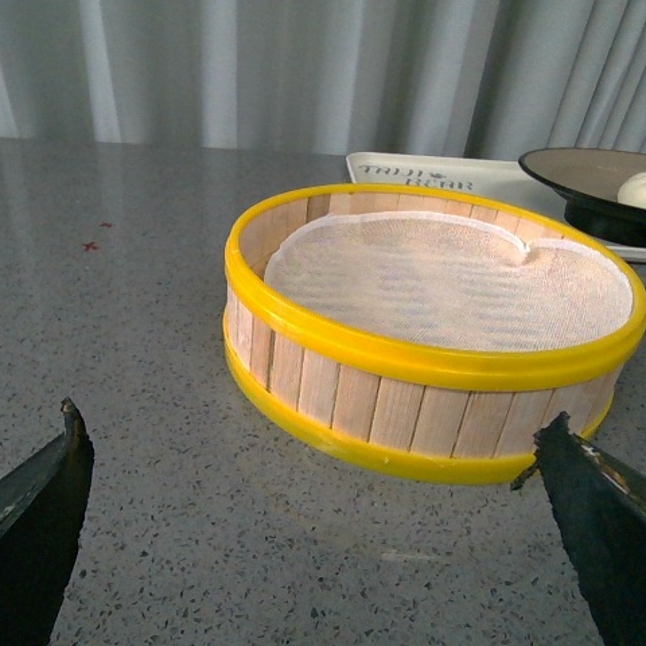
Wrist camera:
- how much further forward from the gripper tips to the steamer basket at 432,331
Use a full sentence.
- The forward offset of the steamer basket at 432,331 from the gripper's fingertips along the gripper's pointing direction is 6.8 inches.
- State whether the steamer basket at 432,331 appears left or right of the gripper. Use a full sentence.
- In the photo, the steamer basket at 432,331 is found to the right of the gripper.
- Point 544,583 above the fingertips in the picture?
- No.
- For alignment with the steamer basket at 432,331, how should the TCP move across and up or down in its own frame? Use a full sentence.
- To center the steamer basket at 432,331 on the tool axis, the gripper moves 3.3 inches right and 3.0 inches down.
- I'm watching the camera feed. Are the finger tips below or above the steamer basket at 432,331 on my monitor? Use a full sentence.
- The finger tips appear below the steamer basket at 432,331 in the picture.
